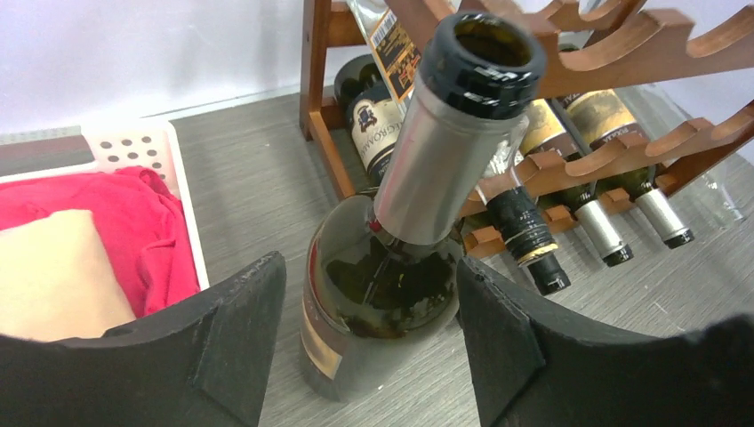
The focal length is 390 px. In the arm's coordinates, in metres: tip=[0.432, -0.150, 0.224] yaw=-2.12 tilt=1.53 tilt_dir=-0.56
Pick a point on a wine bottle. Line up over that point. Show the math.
Wine bottle: at (386, 251)
Where the gripper would land: (370, 261)
Gap right in the picture ≈ 0.004 m
Gap up in the picture ≈ 0.000 m
Picture right, in the arm's axes = (cos(yaw), sin(yaw)) = (cos(-2.12), sin(-2.12)) = (-0.522, -0.853)
Picture up, in the arm's axes = (-sin(yaw), cos(yaw)) = (0.853, -0.522)
Move = gap right * picture right + gap up * picture up = 0.004 * (-0.522, -0.853) + 0.000 * (0.853, -0.522) = (-0.002, -0.003) m
New position = tip + move = (0.432, -0.150) + (-0.002, -0.003) = (0.430, -0.153) m
Length of the move = sqrt((-0.002)^2 + (-0.003)^2) = 0.004 m
Already lined up (within 0.02 m)? 0.004 < 0.02, so yes
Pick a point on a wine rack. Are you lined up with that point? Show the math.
Wine rack: at (639, 51)
Where the gripper would land: (370, 261)
Gap right in the picture ≈ 0.130 m
Gap up in the picture ≈ 0.106 m
Picture right, in the arm's axes = (cos(yaw), sin(yaw)) = (cos(-2.12), sin(-2.12)) = (-0.522, -0.853)
Picture up, in the arm's axes = (-sin(yaw), cos(yaw)) = (0.853, -0.522)
Move = gap right * picture right + gap up * picture up = 0.130 * (-0.522, -0.853) + 0.106 * (0.853, -0.522) = (0.023, -0.166) m
New position = tip + move = (0.432, -0.150) + (0.023, -0.166) = (0.455, -0.316) m
Length of the move = sqrt(0.023^2 + (-0.166)^2) = 0.168 m
Lined up (within 0.02 m)? 0.168 >= 0.02, so no
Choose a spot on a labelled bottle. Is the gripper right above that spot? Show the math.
Labelled bottle: at (548, 138)
Where the gripper would land: (370, 261)
Gap right in the picture ≈ 0.214 m
Gap up in the picture ≈ 0.245 m
Picture right, in the arm's axes = (cos(yaw), sin(yaw)) = (cos(-2.12), sin(-2.12)) = (-0.522, -0.853)
Picture up, in the arm's axes = (-sin(yaw), cos(yaw)) = (0.853, -0.522)
Move = gap right * picture right + gap up * picture up = 0.214 * (-0.522, -0.853) + 0.245 * (0.853, -0.522) = (0.097, -0.310) m
New position = tip + move = (0.432, -0.150) + (0.097, -0.310) = (0.529, -0.460) m
Length of the move = sqrt(0.097^2 + (-0.310)^2) = 0.325 m
Lined up (within 0.02 m)? 0.325 >= 0.02, so no
